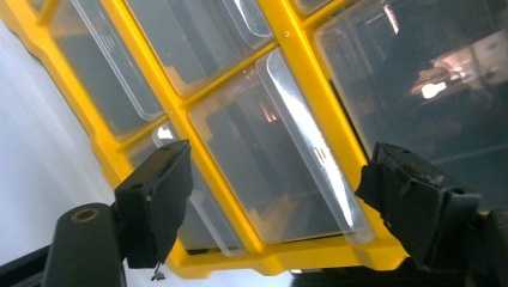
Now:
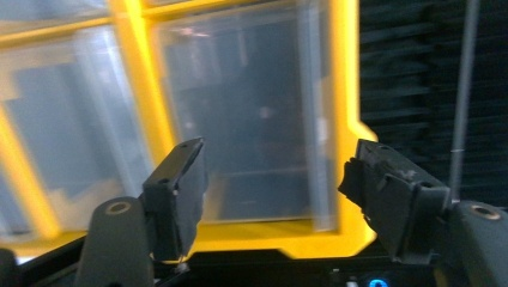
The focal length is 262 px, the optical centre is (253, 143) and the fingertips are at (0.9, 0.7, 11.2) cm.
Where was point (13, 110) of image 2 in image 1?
[211, 147]
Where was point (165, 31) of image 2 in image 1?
[326, 33]
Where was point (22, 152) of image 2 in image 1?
[221, 181]
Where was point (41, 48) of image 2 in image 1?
[219, 94]
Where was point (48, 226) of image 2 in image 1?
[251, 241]
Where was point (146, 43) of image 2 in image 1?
[311, 52]
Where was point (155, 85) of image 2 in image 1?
[328, 89]
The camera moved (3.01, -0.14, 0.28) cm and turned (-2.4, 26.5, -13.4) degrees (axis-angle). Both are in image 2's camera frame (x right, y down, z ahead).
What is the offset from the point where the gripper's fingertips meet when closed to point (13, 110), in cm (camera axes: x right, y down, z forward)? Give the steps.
In image 1: (211, 147)
Lens distortion: small
Without the rotation = (211, 147) rotated by (2.4, -26.5, 13.4) degrees = (68, 107)
Shift in x = 68 - 13 = 55 px
Pixels from centre = 68 - 253 = -185 px
Depth = (focal length × move right - pixels from centre × move ahead) / shift = (262 × 3.01 - (-185) × 0.28) / 55 = (788.62 - (-51.8)) / 55 = 840.42 / 55 = 15.3 cm
Right of the camera ≈ -14.2 cm
Down from the camera ≈ -1.9 cm
Offset = (right, down, depth) - fingertips = (-14.2, -1.9, 15.3) - (0.9, 0.7, 11.2) = (-15.1, -2.6, 4.1) cm
If I closed now, would that point be between the fingertips? no
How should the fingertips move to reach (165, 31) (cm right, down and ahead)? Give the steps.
In image 1: (326, 33)
Lens distortion: small
Without the rotation = (326, 33) rotated by (2.4, -26.5, 13.4) degrees = (228, 30)
Shift in x = 228 - 165 = 63 px
Pixels from centre = 228 - 253 = -25 px
Depth = (focal length × move right - pixels from centre × move ahead) / shift = (262 × 3.01 - (-25) × 0.28) / 63 = (788.62 - (-7)) / 63 = 795.62 / 63 = 12.6 cm
Right of the camera = (x - centre x) × depth / focal length = (165 - 253) × 12.6 / 262 = -4.2 cm
Down from the camera = (y - centre y) × depth / focal length = (31 - 143) × 12.6 / 262 = -5.4 cm
Offset = (right, down, depth) - fingertips = (-4.2, -5.4, 12.6) - (0.9, 0.7, 11.2) = (-5.1, -6.1, 1.4) cm
If I closed now, would that point be between the fingertips? no
